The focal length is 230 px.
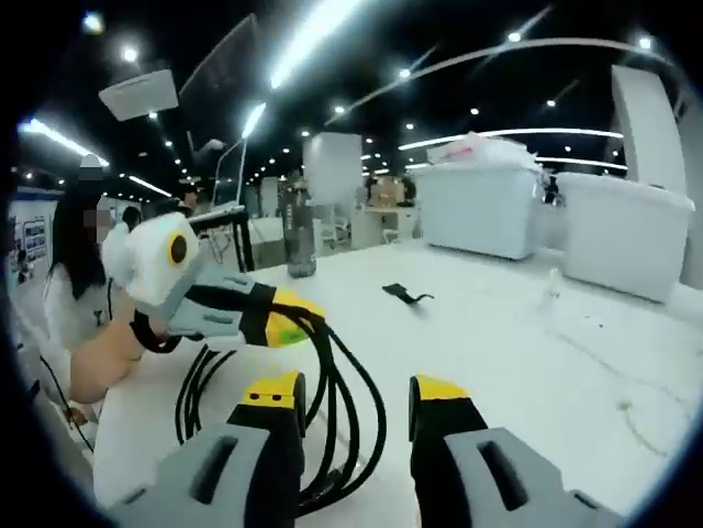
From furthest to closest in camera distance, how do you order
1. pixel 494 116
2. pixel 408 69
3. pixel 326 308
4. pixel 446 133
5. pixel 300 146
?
pixel 300 146 > pixel 446 133 > pixel 494 116 > pixel 408 69 > pixel 326 308

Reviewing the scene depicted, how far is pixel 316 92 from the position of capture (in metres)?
3.19

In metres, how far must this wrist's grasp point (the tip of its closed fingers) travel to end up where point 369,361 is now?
0.12

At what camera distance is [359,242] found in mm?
3968

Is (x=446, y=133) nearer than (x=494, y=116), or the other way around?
(x=494, y=116)

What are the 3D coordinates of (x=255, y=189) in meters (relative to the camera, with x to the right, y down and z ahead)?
(-2.563, -1.782, 4.902)

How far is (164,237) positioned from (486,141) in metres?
0.69

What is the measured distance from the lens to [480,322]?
28.5cm

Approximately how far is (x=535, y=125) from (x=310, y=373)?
5420 mm

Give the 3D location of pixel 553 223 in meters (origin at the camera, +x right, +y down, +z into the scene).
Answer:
(0.724, -0.156, 0.658)

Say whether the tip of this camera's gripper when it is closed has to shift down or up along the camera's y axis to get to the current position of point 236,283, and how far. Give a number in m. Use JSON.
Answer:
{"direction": "up", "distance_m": 0.038}

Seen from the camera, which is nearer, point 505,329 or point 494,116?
point 505,329

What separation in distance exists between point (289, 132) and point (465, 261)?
5.41 m

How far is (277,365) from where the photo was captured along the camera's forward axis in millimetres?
225

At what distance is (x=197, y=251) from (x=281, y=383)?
150 mm

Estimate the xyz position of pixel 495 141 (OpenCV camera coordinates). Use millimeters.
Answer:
(373, -347, 509)

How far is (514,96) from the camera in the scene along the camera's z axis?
8.248ft

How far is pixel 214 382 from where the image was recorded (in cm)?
18.6

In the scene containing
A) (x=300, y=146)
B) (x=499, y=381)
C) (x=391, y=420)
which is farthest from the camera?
(x=300, y=146)

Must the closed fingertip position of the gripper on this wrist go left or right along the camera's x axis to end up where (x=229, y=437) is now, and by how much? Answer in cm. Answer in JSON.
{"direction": "left", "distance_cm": 5.3}

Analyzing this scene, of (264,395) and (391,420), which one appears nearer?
(264,395)

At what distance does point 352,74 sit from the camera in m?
2.68

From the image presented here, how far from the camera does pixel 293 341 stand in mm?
170

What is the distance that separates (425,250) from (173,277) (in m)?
0.70

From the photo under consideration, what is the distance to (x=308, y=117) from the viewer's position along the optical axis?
4036 millimetres

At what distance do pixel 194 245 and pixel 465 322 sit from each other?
1.070ft

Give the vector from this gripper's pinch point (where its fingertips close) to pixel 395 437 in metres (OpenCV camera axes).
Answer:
(0.013, 0.073, 0.009)
